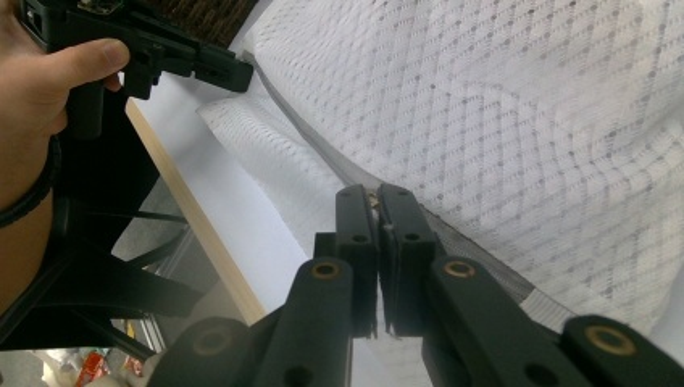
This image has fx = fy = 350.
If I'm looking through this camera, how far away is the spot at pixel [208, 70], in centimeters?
24.7 cm
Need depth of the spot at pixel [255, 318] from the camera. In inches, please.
9.1 in
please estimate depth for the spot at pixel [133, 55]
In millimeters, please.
224 mm
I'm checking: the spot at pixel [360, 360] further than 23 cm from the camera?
Nope
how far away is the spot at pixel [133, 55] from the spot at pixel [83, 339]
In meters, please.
1.486 m
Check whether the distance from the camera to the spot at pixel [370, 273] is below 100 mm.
Yep
